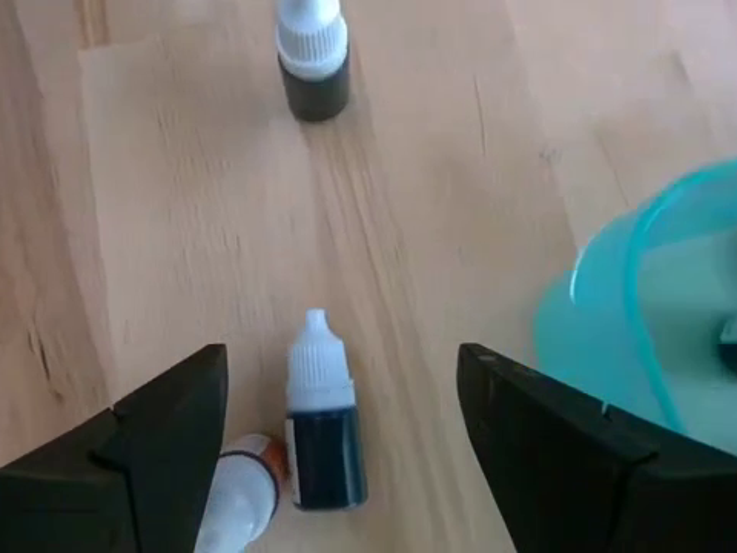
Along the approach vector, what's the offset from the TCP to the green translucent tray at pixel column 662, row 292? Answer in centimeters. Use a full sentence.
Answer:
The approach-axis offset between the TCP and the green translucent tray at pixel column 662, row 292 is 2.5 centimeters.
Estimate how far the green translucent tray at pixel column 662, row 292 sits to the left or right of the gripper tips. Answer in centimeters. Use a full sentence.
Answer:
For the fingers to line up with the green translucent tray at pixel column 662, row 292, the hand should shift 8.5 centimeters to the right.
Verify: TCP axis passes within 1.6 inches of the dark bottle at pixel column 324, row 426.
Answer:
Yes
